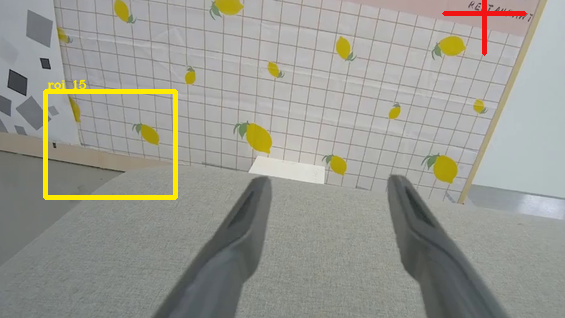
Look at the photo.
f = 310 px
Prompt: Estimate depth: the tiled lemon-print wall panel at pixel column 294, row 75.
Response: 86.6 cm

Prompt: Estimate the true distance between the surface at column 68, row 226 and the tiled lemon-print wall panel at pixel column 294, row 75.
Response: 66.1 cm

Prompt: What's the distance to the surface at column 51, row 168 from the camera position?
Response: 110.9 cm

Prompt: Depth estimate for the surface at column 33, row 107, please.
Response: 103.8 cm

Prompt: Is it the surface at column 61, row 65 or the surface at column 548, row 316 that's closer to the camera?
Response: The surface at column 548, row 316

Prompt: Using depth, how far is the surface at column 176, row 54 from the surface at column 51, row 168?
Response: 63.2 cm

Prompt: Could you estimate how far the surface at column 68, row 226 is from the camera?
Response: 34.5 cm

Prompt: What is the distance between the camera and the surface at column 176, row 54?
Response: 89.0 cm

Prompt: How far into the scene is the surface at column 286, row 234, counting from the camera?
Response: 33.1 cm

